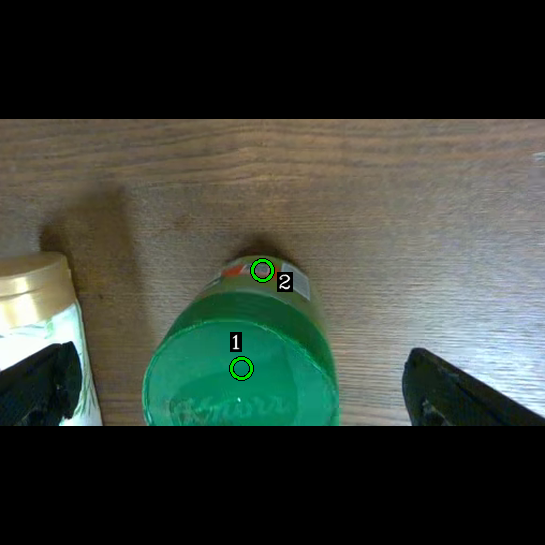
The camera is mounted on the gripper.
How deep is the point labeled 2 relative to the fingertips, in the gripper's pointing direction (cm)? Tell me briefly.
6 centimeters forward.
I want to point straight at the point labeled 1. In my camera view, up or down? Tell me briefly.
It's down.
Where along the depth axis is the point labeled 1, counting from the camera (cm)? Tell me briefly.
The point labeled 1 sits about 11 centimeters away.
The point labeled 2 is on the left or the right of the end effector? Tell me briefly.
It's right for the point labeled 2.
